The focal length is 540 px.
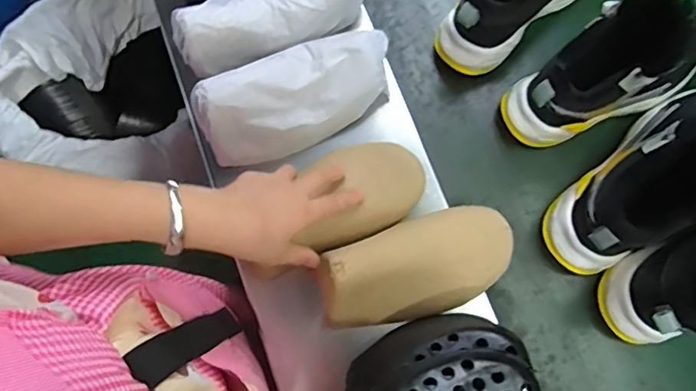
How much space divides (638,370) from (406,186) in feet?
1.034

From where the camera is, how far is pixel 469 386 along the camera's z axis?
406 millimetres

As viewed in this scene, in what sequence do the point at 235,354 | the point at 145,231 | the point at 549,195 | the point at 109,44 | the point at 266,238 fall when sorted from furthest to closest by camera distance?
the point at 109,44
the point at 549,195
the point at 235,354
the point at 266,238
the point at 145,231

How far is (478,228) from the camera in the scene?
52.9cm

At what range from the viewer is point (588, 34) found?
0.534 m

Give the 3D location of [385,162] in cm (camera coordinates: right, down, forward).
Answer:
(3.9, -3.4, 55.8)

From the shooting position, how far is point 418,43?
2.148 feet

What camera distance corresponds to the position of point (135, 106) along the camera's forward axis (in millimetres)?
936

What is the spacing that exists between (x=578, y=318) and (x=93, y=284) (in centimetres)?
47.9

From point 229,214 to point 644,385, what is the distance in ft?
1.535

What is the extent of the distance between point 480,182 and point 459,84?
0.399 ft

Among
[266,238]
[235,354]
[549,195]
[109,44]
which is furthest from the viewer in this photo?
[109,44]

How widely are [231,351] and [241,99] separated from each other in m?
0.248

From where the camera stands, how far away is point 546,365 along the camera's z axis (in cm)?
56.8

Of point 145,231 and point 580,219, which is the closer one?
point 145,231

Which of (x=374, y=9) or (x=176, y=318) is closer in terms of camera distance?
(x=176, y=318)

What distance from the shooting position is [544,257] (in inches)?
23.71

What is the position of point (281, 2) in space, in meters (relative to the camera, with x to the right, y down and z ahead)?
(-0.071, -0.205, 0.572)

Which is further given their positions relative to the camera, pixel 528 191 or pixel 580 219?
pixel 528 191

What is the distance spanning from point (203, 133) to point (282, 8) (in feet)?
0.516

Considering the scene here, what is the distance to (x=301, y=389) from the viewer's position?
0.570m

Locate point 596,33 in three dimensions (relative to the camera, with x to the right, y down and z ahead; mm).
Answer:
(244, -159, 528)

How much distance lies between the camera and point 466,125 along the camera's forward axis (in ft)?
2.077
